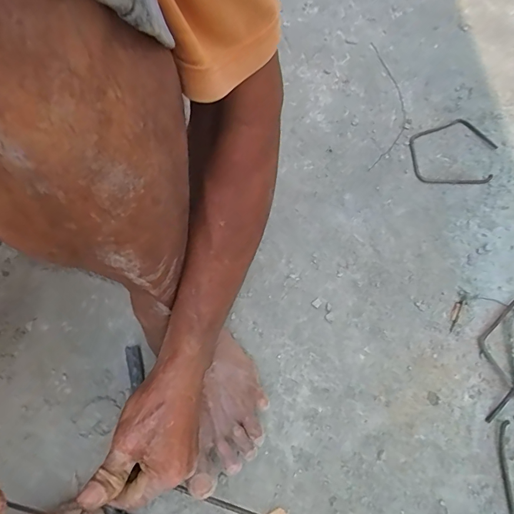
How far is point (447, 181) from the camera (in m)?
0.539
